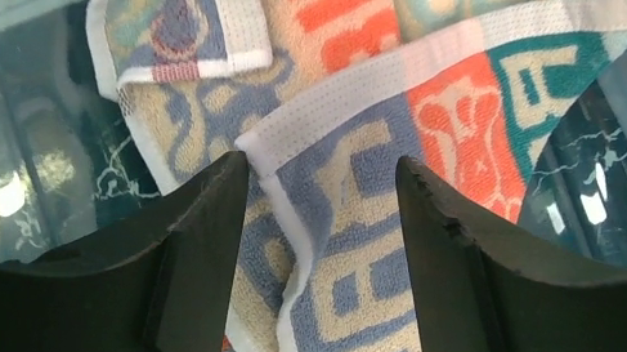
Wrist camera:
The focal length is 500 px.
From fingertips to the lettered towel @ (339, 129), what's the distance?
~2.3 cm
